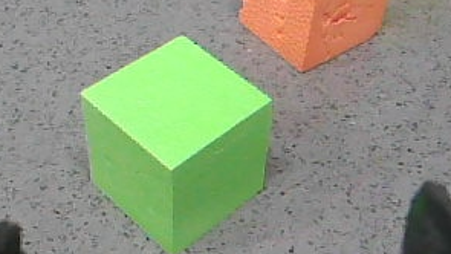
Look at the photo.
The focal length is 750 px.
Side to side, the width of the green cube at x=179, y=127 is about 8.6 cm.
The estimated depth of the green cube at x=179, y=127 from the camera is 31.2 cm.
